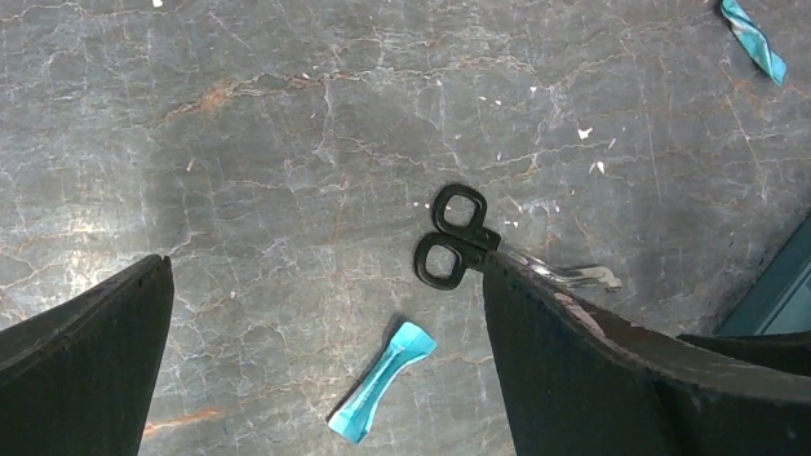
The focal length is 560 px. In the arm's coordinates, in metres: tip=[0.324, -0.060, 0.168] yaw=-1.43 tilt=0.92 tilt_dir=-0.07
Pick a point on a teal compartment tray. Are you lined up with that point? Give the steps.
Teal compartment tray: pixel (793, 304)
Going straight down, the gripper lands at: (254, 233)
Error right in the picture ≈ 0.394 m
Error up in the picture ≈ -0.062 m
Picture right, in the arm's axes = (cos(yaw), sin(yaw)) = (cos(-1.43), sin(-1.43)) = (0.140, -0.990)
Picture up, in the arm's axes = (-sin(yaw), cos(yaw)) = (0.990, 0.140)
Move = error right * picture right + error up * picture up = 0.394 * (0.140, -0.990) + (-0.062) * (0.990, 0.140) = (-0.006, -0.399) m
Target = tip + move = (0.324, -0.060) + (-0.006, -0.399) = (0.318, -0.459) m
Length of the move = sqrt((-0.006)^2 + (-0.399)^2) = 0.399 m
Lined up (within 0.02 m)? 0.399 >= 0.02, so no
